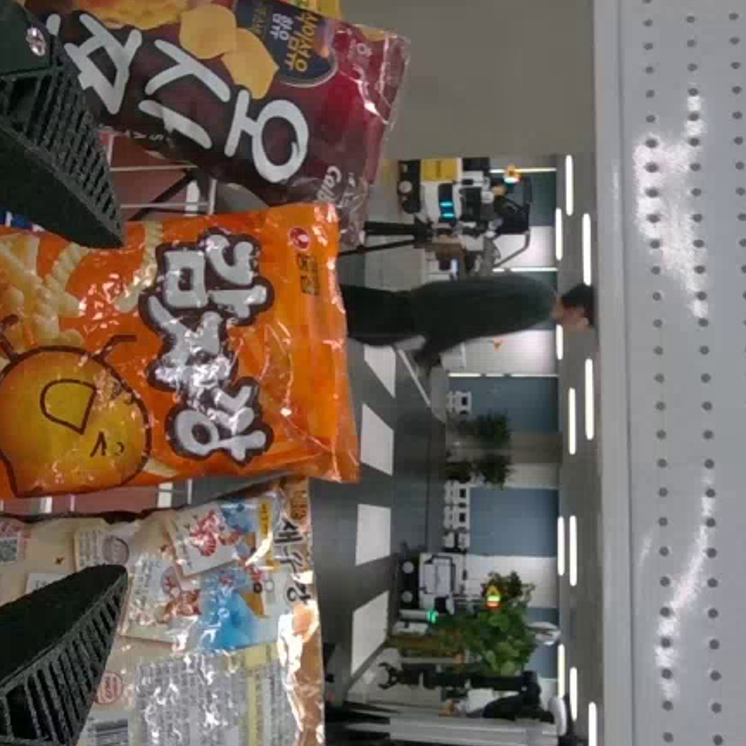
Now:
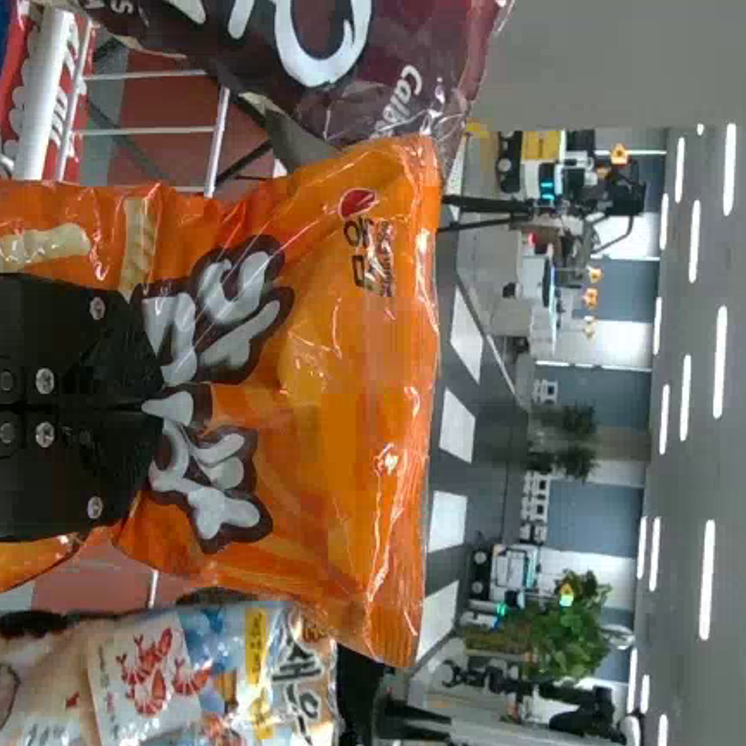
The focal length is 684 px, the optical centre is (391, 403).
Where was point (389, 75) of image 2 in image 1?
[320, 172]
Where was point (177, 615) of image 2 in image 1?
[216, 503]
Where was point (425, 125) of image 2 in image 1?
[343, 201]
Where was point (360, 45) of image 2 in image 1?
[302, 156]
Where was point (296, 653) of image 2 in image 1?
[287, 526]
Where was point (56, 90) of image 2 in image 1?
hidden
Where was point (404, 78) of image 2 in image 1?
[330, 173]
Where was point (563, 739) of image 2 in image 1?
[496, 725]
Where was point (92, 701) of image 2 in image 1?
[174, 548]
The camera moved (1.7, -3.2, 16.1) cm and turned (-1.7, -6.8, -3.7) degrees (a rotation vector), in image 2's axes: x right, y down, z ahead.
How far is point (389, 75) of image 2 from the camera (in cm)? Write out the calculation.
Match in image 1: (320, 172)
Lens distortion: small
With the camera's turn undone = (320, 172) rotated by (1.7, 6.8, 3.7) degrees = (417, 149)
Disparity in y = 149 - 75 = 74 px
Pixels from centre = 149 - 403 = -254 px
Depth = (focal length * move down - pixels from centre * move ahead) / disparity = (684 * (-3.2) - (-254) * 16.1) / 74 = (-2188.8 - (-4089.4)) / 74 = 1900.6 / 74 = 25.7 cm
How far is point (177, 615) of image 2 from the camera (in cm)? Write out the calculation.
Match in image 1: (216, 503)
Lens distortion: small
With the camera's turn undone = (216, 503) rotated by (1.7, 6.8, 3.7) degrees = (296, 472)
Disparity in y = 472 - 615 = -143 px
Pixels from centre = 472 - 403 = 69 px
Depth = (focal length * move down - pixels from centre * move ahead) / disparity = (684 * (-3.2) - 69 * 16.1) / (-143) = (-2188.8 - 1110.9) / (-143) = -3299.7 / (-143) = 23.1 cm
